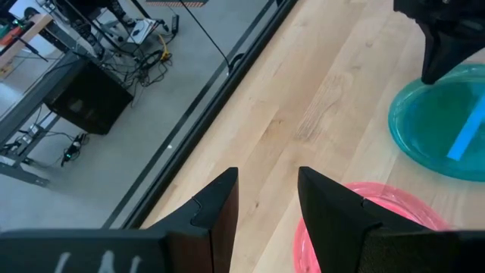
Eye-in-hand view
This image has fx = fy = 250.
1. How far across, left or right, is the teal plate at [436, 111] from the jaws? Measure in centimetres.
23.2 cm right
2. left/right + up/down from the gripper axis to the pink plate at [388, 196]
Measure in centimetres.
15.5 cm right, 10.2 cm down
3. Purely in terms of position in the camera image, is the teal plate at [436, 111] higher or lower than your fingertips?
higher
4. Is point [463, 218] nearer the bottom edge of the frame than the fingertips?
yes
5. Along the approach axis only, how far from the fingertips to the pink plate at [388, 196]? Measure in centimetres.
14.5 cm
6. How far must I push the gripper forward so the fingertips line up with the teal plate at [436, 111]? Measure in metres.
0.204 m
